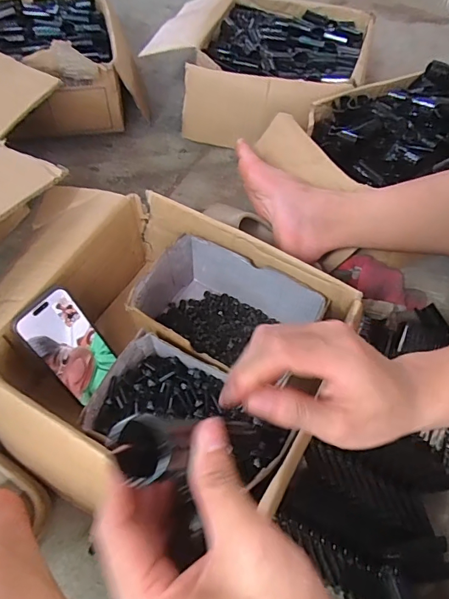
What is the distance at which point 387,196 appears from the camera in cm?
56.4

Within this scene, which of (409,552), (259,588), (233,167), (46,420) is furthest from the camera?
(233,167)

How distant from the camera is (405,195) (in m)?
0.548

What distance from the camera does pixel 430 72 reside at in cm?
72.4

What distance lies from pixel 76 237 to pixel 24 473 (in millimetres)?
275

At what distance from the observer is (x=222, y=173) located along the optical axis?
799 millimetres

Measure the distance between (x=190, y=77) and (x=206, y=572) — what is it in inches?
30.44

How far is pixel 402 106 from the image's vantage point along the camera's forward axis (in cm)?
65.7

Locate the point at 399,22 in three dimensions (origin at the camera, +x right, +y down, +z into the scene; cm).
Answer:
(50.6, -79.7, 122.3)

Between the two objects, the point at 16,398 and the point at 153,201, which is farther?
the point at 153,201

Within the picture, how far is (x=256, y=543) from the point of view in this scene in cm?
19.1

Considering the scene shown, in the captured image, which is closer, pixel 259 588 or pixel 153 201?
pixel 259 588

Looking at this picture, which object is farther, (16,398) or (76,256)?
(76,256)

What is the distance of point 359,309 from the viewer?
474 mm

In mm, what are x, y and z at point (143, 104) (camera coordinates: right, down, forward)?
(-159, -381, 831)

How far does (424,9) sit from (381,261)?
41.40 inches

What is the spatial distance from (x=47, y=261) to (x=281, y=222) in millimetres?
319

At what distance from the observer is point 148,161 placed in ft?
2.640

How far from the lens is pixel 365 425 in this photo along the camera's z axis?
268mm

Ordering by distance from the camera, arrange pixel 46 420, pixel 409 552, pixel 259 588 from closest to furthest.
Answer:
pixel 259 588 < pixel 46 420 < pixel 409 552

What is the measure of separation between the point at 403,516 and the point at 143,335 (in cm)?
34.6

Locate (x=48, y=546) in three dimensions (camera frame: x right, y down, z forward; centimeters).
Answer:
(-18.3, 25.6, 44.1)

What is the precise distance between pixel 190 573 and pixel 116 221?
0.444 m
